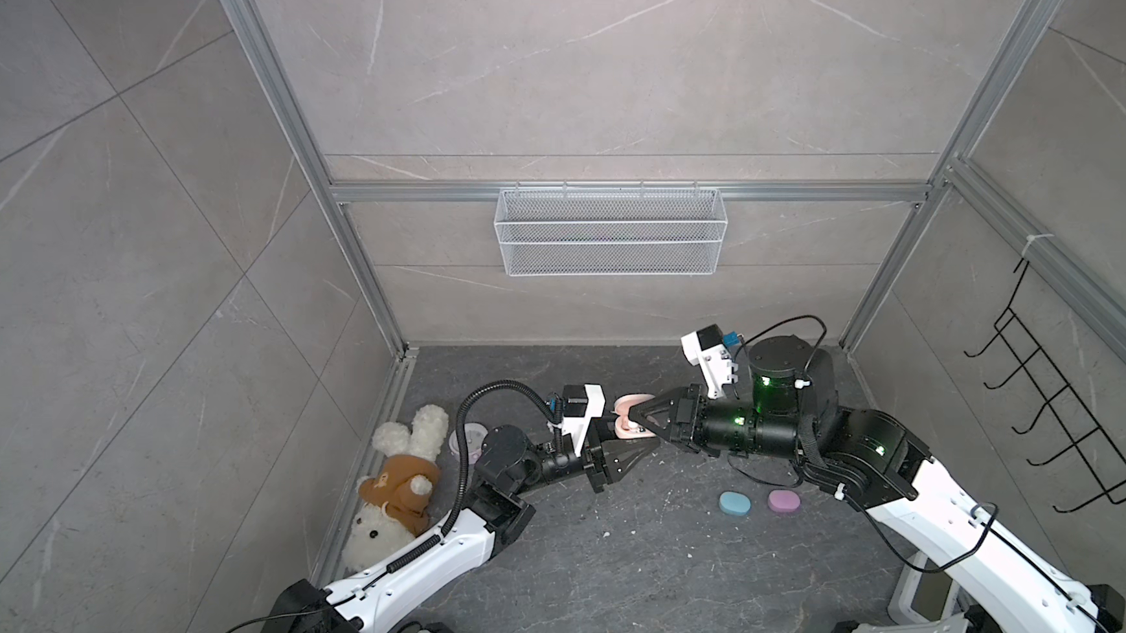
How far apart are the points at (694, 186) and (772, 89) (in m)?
0.20
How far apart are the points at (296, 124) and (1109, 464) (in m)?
1.33
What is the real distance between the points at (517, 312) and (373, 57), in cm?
57.3
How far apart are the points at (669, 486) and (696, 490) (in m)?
0.06
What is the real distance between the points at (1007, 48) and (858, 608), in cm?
95.7
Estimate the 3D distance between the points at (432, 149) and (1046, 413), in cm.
111.2
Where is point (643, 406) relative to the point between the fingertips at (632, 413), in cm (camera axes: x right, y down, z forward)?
1.1, -0.9, -1.7
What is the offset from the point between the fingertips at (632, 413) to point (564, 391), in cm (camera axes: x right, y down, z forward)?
-8.4, -2.6, -0.5
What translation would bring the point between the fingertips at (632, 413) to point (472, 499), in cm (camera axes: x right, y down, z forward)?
-20.2, 11.0, 1.6
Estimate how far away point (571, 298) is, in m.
1.16
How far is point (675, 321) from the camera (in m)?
1.21
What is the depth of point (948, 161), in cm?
88.7
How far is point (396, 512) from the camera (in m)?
0.84
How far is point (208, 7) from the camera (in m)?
0.67
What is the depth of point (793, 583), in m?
0.85
